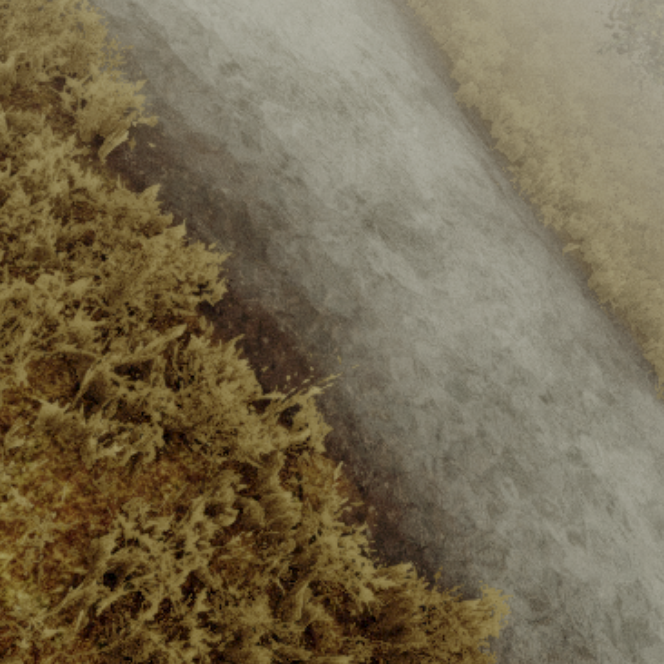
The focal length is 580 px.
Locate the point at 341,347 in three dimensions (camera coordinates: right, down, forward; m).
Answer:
(0.11, 0.09, 4.99)

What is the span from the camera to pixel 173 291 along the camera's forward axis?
397 centimetres

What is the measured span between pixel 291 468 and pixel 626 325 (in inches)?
268

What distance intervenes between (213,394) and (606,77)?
16.0 meters

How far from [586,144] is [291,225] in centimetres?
848

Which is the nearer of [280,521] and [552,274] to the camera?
[280,521]

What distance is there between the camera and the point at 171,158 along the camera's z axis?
476cm

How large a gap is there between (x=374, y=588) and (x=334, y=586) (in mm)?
246

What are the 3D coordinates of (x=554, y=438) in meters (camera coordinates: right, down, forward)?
(2.42, 1.10, 6.32)

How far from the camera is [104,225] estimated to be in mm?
3880

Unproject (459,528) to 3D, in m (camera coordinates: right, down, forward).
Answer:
(1.05, 1.53, 4.89)

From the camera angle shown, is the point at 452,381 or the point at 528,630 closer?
the point at 528,630

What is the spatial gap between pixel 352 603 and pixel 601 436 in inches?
171

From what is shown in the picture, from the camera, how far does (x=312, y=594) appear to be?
387 cm

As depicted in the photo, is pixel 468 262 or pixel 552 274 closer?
pixel 468 262

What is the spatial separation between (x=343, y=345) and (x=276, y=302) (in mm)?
696

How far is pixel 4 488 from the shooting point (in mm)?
3163

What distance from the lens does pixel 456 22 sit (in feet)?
32.6

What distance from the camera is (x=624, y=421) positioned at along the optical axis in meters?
7.41

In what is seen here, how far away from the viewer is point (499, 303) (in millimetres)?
6931

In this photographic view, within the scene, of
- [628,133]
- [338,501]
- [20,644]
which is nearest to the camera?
[20,644]

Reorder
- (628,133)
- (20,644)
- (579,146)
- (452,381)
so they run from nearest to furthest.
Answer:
1. (20,644)
2. (452,381)
3. (579,146)
4. (628,133)

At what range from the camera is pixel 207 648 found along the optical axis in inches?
129
